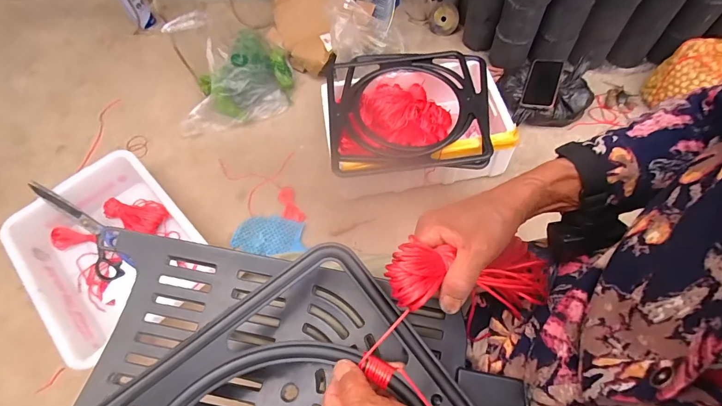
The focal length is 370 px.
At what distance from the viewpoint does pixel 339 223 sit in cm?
84.1

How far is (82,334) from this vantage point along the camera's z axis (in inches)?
29.63

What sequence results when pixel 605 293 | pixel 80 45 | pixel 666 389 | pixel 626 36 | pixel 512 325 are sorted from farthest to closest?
pixel 80 45 → pixel 626 36 → pixel 512 325 → pixel 605 293 → pixel 666 389

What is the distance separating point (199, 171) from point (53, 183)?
36.6cm

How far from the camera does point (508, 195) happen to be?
0.308 meters

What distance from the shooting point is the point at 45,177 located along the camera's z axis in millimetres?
995

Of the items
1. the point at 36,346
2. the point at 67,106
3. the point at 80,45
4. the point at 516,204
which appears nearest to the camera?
the point at 516,204

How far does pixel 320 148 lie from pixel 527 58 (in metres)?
0.618

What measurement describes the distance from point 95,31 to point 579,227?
1597 millimetres

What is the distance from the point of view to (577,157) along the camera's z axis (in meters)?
0.320

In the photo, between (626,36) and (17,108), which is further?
(17,108)

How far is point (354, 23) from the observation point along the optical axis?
981 mm

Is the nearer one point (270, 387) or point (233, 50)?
point (270, 387)

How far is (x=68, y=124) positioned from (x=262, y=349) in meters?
1.140

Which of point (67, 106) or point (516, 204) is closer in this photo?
point (516, 204)

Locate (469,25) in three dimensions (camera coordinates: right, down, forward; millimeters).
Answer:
(319, -514, 1052)

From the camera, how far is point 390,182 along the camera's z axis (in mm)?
842

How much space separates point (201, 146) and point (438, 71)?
0.649 m

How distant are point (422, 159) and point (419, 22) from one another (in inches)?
26.04

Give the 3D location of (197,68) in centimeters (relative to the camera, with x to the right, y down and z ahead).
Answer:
(-44.9, -37.3, 105.9)

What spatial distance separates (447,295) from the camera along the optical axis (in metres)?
0.294

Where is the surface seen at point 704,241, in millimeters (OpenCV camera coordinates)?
(202, 23, 202)

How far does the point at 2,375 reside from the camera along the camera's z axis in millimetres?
771
